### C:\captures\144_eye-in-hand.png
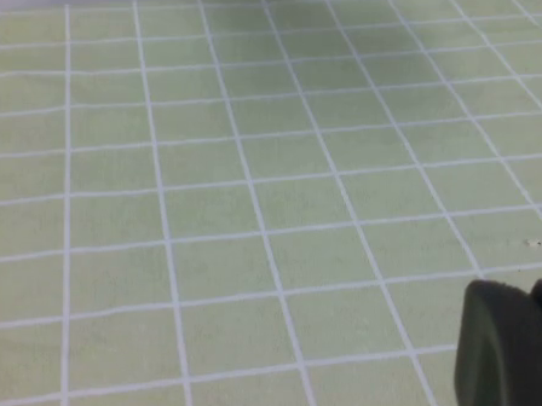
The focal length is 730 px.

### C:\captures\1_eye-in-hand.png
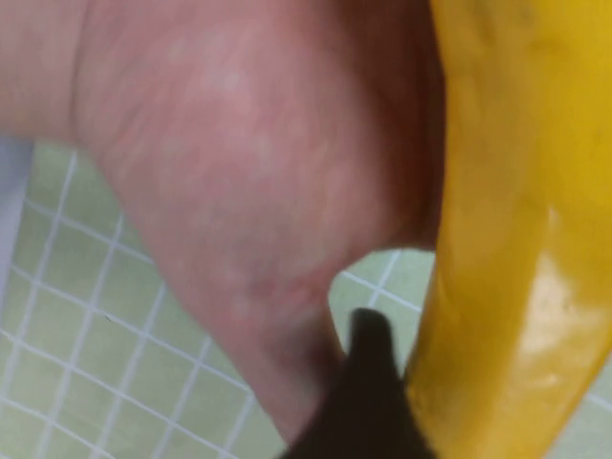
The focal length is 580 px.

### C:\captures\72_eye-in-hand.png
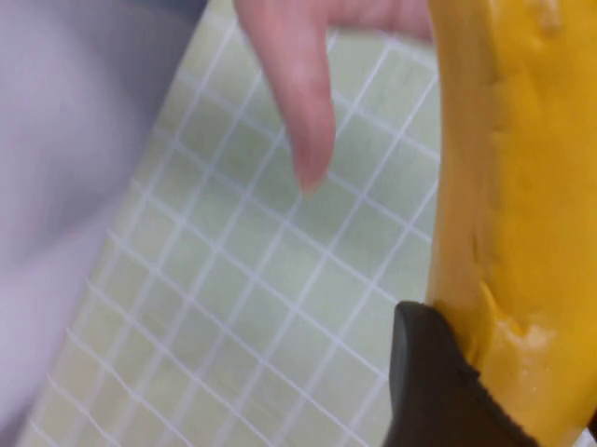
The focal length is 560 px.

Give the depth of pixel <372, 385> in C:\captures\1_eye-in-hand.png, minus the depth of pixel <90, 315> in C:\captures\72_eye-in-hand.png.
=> -44.6 centimeters
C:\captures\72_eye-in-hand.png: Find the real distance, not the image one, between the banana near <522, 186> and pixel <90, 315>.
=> 50.4 centimeters
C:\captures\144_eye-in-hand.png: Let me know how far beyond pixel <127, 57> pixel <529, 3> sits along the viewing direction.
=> 8.6 centimeters
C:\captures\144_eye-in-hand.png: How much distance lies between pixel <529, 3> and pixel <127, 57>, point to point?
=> 31.9 centimeters
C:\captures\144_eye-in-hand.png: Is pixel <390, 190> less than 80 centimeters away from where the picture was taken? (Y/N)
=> Y
